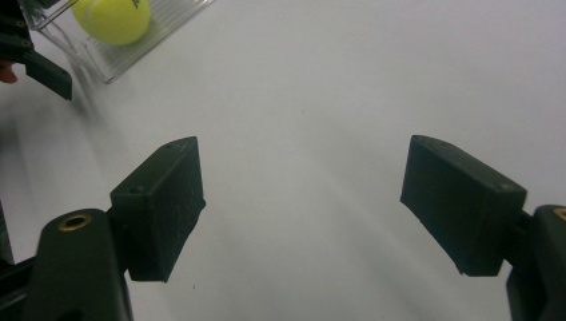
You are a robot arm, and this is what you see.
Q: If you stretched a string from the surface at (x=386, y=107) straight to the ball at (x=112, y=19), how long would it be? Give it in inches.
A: It comes to 10.0 in.
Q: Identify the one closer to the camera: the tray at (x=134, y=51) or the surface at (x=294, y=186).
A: The surface at (x=294, y=186) is nearer the lens.
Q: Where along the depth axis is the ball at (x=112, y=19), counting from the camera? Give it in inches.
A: Roughly 10.4 in from the viewpoint.
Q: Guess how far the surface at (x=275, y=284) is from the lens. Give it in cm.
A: Depth: 16.8 cm.
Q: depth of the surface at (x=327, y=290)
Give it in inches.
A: It's about 6.3 in away.
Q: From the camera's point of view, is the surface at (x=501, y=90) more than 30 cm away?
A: Nope
